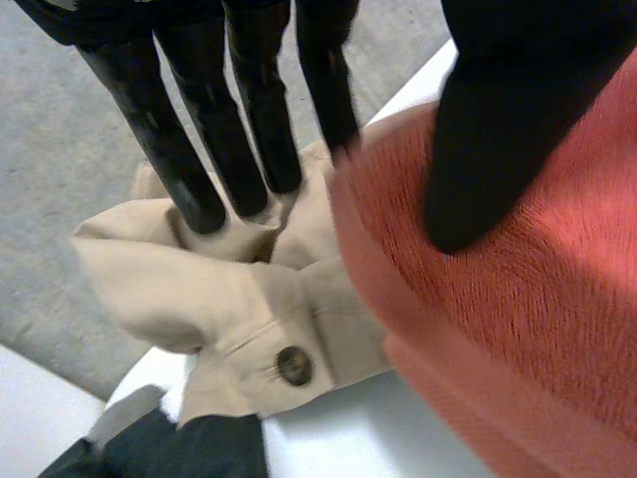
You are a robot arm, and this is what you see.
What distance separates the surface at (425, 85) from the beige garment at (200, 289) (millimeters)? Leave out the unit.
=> 401
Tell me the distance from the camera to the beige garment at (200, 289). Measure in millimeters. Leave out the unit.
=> 217
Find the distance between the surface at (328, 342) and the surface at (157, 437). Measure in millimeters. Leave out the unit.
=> 152
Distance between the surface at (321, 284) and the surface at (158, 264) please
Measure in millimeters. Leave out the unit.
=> 112
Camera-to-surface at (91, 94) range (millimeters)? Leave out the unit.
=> 449
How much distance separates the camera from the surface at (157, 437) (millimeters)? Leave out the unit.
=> 247
